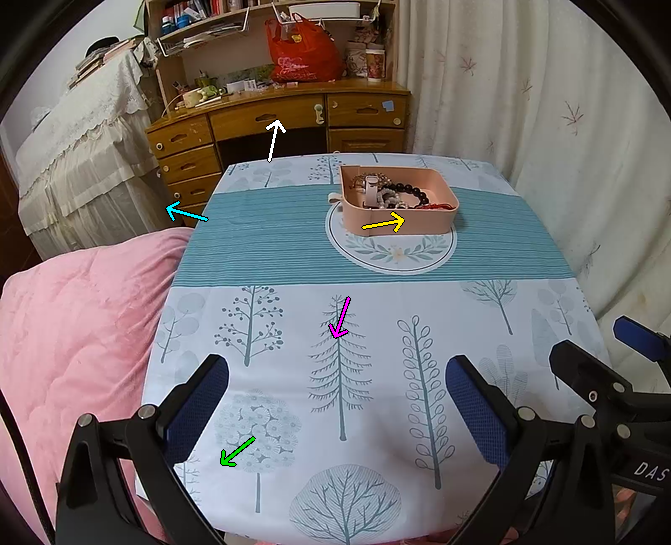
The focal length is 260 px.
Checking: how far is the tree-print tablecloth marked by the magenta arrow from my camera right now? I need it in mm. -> 277 mm
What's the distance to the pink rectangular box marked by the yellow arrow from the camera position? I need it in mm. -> 345 mm
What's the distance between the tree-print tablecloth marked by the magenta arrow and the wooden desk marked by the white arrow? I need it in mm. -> 982 mm
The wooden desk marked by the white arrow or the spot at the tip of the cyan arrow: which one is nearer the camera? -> The wooden desk marked by the white arrow
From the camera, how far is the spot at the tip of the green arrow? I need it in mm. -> 194 mm
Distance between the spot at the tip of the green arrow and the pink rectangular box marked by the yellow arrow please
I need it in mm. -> 370 mm
